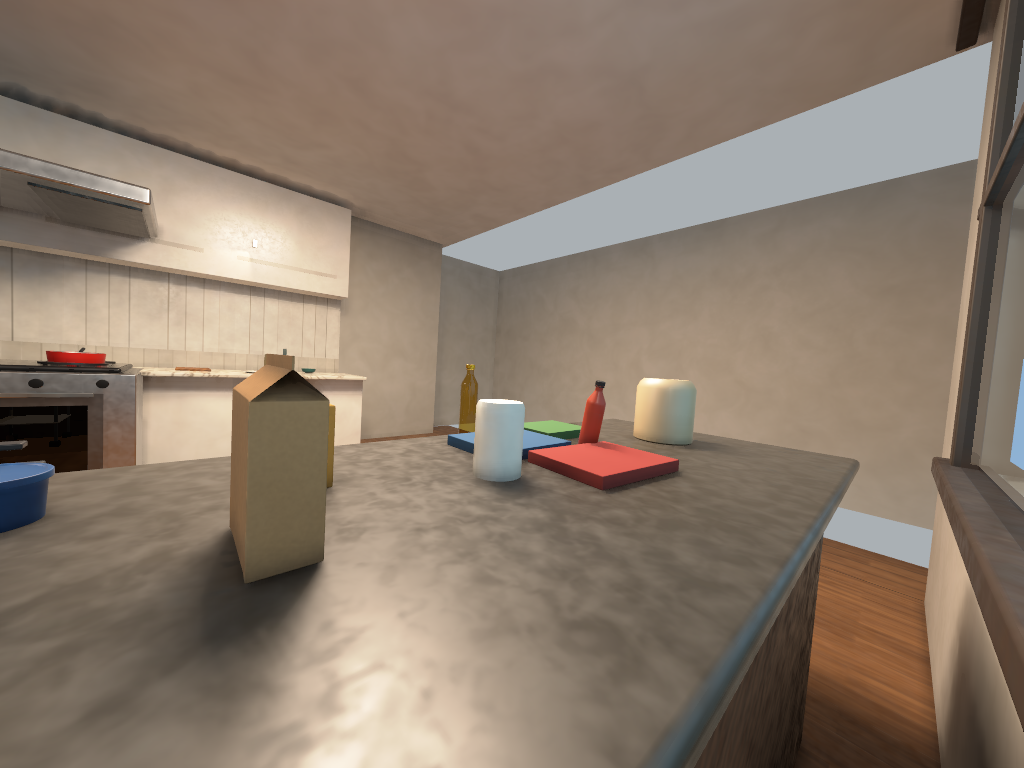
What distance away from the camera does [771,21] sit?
72.27 inches

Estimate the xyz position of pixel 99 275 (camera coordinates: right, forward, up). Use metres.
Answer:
(-3.681, 3.206, 0.968)

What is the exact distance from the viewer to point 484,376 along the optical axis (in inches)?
277.49

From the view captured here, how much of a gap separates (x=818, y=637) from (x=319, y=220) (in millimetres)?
5293

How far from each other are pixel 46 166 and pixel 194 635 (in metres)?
3.55

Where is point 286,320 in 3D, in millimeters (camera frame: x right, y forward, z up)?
(-2632, 4193, 741)

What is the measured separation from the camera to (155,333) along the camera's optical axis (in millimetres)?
3472

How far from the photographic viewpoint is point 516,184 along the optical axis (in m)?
3.64

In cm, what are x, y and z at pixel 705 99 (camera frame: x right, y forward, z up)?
(128.0, 237.6, 188.1)

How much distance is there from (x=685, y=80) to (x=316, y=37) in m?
2.22

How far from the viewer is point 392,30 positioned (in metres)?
2.02

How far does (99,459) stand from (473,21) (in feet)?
12.11

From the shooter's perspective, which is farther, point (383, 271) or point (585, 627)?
point (383, 271)

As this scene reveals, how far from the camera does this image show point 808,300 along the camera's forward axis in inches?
141.35

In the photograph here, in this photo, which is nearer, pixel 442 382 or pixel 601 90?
pixel 601 90

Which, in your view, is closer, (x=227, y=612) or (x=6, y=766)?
(x=6, y=766)

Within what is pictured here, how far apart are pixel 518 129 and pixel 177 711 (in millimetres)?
3379

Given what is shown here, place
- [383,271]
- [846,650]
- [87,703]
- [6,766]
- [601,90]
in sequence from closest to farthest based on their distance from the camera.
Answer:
[6,766] → [87,703] → [846,650] → [601,90] → [383,271]

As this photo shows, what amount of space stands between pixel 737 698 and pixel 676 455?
562 mm

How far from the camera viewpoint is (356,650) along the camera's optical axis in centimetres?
27.4

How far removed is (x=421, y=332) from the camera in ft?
18.03

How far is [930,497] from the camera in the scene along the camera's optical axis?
299.2 cm

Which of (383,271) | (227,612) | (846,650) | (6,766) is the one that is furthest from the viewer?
(383,271)
